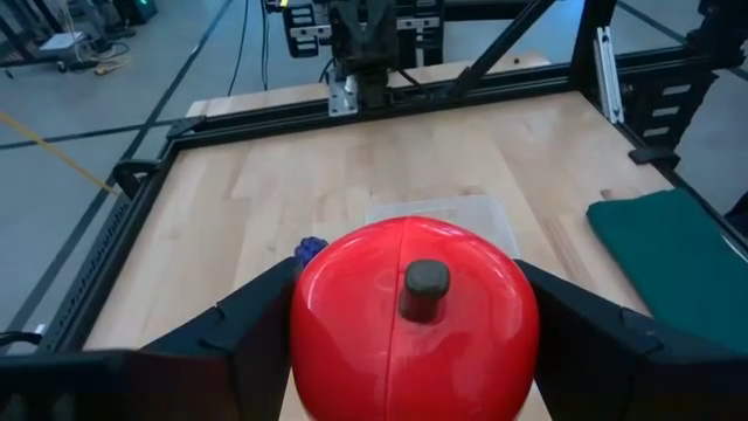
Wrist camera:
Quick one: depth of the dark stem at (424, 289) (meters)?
0.062 m from the camera.
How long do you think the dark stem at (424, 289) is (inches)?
Roughly 0.4 in.
